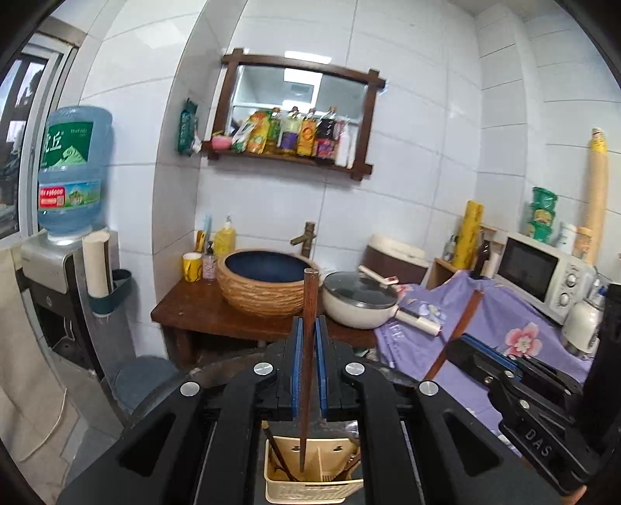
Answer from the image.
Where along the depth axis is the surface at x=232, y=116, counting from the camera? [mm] 916 millimeters
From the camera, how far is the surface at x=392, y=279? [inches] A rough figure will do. 34 inches
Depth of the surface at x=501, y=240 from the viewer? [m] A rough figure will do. 0.88 meters
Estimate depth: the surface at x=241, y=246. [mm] 1103 millimeters
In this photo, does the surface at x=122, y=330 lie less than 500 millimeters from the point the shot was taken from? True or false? False
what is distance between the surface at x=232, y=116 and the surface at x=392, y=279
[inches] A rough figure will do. 40 inches
